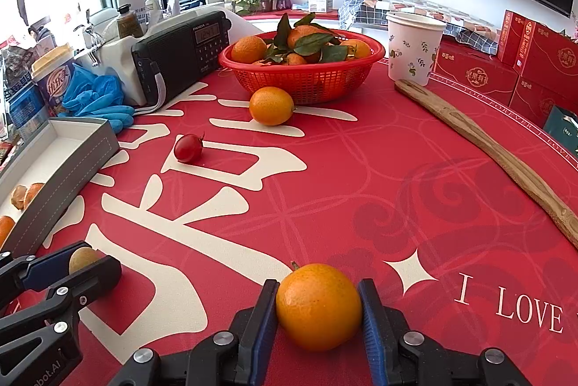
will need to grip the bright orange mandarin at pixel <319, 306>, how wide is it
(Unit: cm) 3.3 cm
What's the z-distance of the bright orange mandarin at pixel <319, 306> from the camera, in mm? 93 mm
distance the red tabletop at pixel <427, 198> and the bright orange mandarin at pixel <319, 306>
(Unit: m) 0.111 m
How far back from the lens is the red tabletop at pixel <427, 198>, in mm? 167 mm
